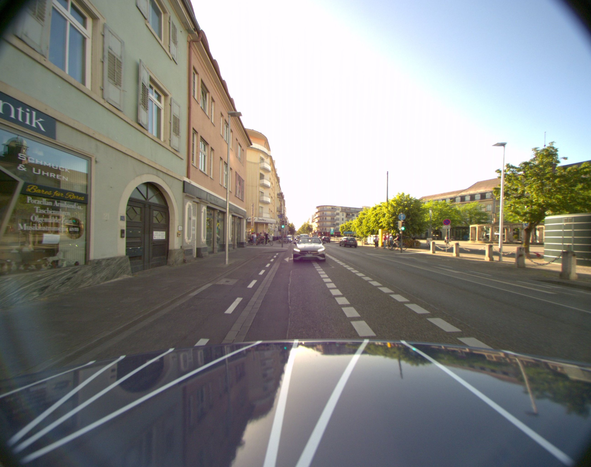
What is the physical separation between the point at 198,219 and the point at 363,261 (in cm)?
987

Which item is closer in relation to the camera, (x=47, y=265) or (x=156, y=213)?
(x=47, y=265)

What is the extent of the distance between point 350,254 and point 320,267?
7.98 m

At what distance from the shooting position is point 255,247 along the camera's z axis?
2324cm

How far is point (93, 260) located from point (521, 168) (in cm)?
2412

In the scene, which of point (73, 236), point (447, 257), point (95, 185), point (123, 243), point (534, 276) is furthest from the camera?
point (447, 257)

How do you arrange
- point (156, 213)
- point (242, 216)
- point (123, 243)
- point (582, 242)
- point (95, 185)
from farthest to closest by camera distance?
point (242, 216) → point (582, 242) → point (156, 213) → point (123, 243) → point (95, 185)

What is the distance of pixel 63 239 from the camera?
5.17 metres

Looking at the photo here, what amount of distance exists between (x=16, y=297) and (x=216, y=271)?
520 centimetres

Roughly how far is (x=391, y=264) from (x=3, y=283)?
43.9ft

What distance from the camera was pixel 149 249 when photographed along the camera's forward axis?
25.8 feet

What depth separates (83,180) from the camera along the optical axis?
5116 mm

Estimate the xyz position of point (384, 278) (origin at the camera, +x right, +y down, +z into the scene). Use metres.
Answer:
(3.27, 1.60, 7.76)

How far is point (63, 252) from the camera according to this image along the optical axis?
17.0 feet

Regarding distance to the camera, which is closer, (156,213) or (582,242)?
(156,213)

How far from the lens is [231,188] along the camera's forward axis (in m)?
17.0

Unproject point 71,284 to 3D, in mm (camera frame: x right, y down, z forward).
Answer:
(-5217, 1132, 4804)

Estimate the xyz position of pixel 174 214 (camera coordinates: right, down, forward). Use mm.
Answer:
(-5459, -948, 9234)

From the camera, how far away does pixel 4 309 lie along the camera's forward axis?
3691 mm

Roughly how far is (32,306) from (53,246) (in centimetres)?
125

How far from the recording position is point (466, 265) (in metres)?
12.8

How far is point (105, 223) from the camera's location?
5.74m

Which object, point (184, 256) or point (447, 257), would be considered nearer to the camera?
point (184, 256)
